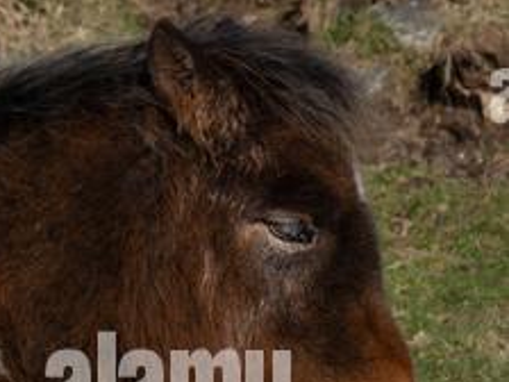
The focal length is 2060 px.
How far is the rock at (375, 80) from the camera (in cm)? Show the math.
Edges: (374, 64), (374, 96)
True span ≈ 18.5 cm
Apparent span = 96 − 64 = 32 px
Distance from the camera = focal length × true span ÷ apparent span = 2060 × 18.5 ÷ 32 = 1190.9 cm
